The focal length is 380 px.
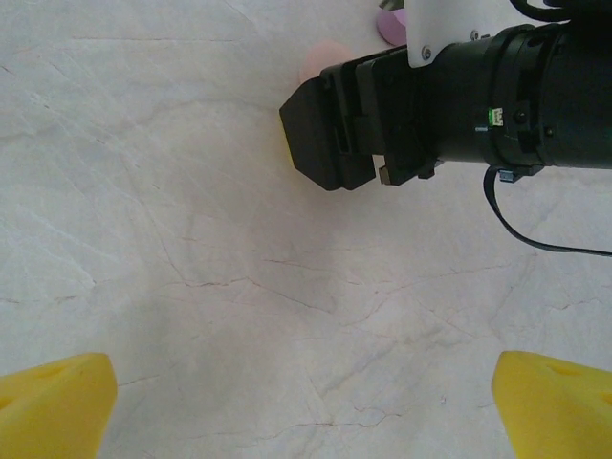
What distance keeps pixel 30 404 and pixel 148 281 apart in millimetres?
145

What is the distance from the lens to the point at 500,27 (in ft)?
1.27

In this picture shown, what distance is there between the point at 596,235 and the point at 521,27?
0.32m

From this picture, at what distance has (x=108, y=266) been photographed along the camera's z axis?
201 mm

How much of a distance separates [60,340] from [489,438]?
28.7 centimetres

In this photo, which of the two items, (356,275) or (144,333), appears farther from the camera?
(356,275)

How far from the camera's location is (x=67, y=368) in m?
0.08

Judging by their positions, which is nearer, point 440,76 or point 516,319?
point 440,76

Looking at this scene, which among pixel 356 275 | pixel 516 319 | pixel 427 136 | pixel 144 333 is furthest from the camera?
pixel 516 319

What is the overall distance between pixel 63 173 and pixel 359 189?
0.609 feet

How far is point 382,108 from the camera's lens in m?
0.17

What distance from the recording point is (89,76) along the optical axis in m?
0.22

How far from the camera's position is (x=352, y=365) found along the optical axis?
24.2 cm

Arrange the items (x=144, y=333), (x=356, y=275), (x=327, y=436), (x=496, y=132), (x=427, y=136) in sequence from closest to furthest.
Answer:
(x=496, y=132) → (x=427, y=136) → (x=144, y=333) → (x=327, y=436) → (x=356, y=275)

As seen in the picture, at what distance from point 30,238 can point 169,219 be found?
6.9 centimetres

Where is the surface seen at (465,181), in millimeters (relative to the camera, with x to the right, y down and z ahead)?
(140, -42, 317)

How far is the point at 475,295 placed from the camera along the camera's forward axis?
0.965 feet

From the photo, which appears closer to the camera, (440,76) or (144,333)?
(440,76)

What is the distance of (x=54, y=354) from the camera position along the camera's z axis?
0.18 meters

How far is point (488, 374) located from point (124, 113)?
1.020ft

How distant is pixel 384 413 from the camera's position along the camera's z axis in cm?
24.4

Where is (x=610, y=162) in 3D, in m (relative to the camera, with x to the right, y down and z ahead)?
(0.109, -0.024, 0.131)

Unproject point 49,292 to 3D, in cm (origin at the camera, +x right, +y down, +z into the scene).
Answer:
(-12.7, 3.1, 18.8)
